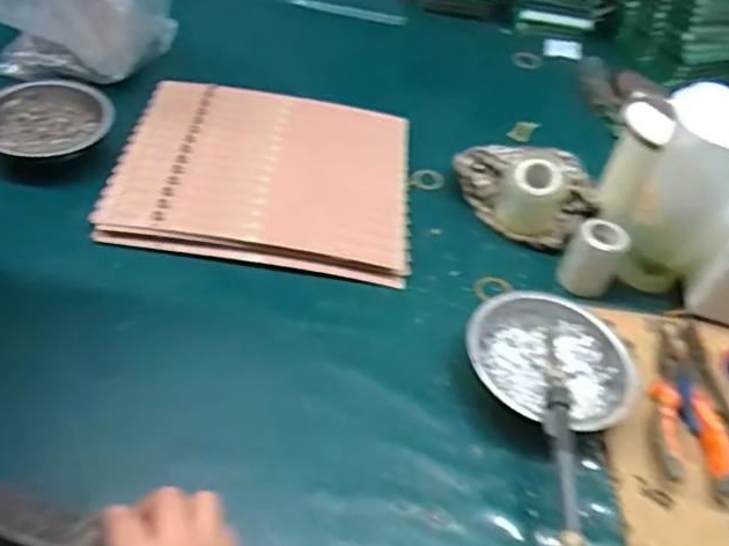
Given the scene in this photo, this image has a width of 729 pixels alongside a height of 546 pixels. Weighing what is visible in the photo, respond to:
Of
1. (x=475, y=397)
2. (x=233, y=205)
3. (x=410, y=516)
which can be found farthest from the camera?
(x=233, y=205)

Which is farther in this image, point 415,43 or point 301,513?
point 415,43

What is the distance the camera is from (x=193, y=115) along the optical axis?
720 mm

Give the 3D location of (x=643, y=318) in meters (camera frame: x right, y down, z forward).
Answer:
(0.254, 0.041, 0.639)

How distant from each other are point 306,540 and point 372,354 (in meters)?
0.161

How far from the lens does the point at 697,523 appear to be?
0.505 m

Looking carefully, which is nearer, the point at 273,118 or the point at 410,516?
the point at 410,516

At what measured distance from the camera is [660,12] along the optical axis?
92.3 centimetres

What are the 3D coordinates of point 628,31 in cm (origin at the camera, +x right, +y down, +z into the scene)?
(37.9, -34.8, 98.8)

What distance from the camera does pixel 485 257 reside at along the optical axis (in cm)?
67.6

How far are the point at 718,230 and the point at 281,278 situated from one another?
0.382 m

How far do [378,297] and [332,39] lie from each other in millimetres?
520

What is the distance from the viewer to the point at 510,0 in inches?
39.90

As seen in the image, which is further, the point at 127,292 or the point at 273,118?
the point at 273,118

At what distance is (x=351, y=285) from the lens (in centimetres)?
60.7

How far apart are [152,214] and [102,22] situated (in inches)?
9.13

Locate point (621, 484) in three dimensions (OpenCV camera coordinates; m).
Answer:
(0.188, 0.155, 0.520)

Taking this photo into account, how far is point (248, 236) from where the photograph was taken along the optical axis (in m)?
0.608

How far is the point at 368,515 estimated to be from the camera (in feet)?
1.556

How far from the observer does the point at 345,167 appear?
2.217 feet

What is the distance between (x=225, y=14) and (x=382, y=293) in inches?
21.21

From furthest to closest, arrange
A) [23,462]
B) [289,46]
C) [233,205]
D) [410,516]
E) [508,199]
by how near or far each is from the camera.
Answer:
1. [289,46]
2. [508,199]
3. [233,205]
4. [410,516]
5. [23,462]

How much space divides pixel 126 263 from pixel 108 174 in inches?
4.40
